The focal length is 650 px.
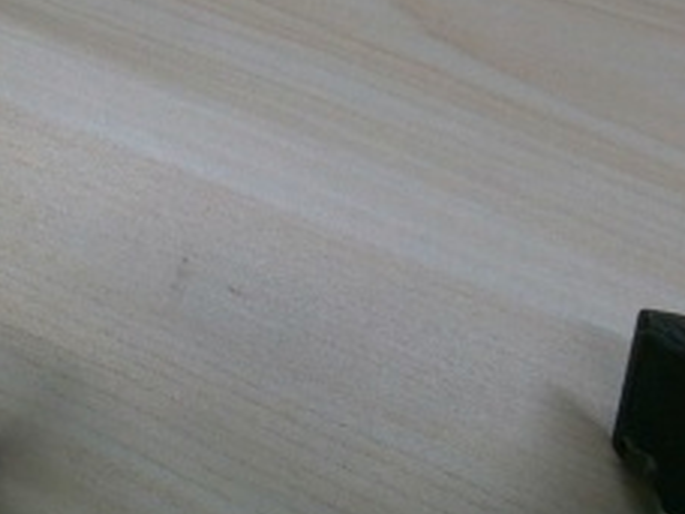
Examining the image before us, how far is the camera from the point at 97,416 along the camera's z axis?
0.09m

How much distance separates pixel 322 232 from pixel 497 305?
3.1cm

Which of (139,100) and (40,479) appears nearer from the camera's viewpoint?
(40,479)

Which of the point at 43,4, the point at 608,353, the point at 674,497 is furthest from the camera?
the point at 43,4

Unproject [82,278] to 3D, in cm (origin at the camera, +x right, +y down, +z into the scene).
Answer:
(-4.3, 0.3, 10.2)

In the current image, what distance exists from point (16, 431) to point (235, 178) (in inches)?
2.18

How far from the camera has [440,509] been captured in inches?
3.72

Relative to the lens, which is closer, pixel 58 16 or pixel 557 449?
pixel 557 449

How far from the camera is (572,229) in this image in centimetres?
11.8

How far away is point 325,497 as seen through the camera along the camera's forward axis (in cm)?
9.3

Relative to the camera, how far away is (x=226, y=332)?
0.10 meters

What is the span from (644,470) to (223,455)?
2.40 inches

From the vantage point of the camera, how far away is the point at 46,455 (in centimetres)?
8.9

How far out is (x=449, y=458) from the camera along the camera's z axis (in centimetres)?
9.8

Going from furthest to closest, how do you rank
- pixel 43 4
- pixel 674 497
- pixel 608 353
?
pixel 43 4, pixel 608 353, pixel 674 497

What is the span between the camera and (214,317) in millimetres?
103

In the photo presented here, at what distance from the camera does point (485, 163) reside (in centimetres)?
12.2

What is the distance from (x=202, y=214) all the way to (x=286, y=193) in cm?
1.5

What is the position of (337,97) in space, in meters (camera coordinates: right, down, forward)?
(-0.001, -0.030, 0.126)

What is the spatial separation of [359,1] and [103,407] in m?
0.10

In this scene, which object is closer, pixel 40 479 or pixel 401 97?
pixel 40 479

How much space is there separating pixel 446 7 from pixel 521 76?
0.02 meters

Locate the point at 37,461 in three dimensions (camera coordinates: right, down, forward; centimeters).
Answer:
(-4.5, 3.0, 8.9)
